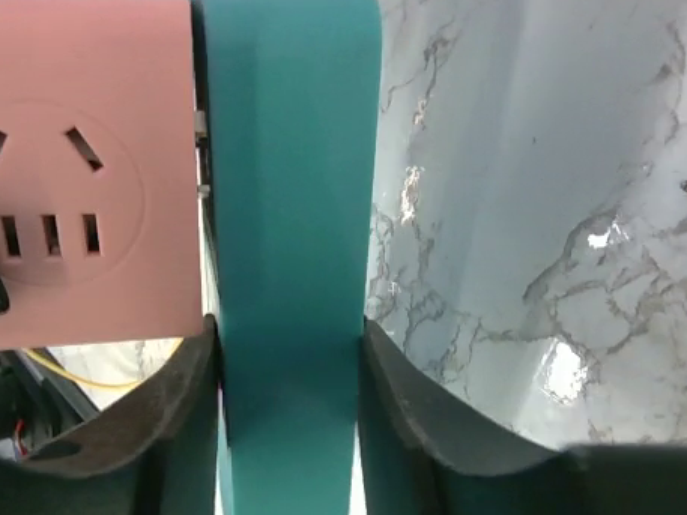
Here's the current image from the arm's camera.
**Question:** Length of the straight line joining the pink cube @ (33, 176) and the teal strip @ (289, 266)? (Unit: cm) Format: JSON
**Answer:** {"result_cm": 4.8}

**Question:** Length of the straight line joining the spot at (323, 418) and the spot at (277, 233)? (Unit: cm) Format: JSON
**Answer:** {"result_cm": 4.7}

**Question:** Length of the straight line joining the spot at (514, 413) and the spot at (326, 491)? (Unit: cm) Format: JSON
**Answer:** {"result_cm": 5.8}

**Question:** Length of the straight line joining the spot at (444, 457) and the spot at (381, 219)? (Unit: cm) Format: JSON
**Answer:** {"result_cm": 13.0}

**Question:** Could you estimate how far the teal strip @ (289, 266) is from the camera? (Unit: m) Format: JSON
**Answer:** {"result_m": 0.115}

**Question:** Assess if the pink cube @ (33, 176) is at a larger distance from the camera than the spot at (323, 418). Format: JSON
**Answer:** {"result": false}

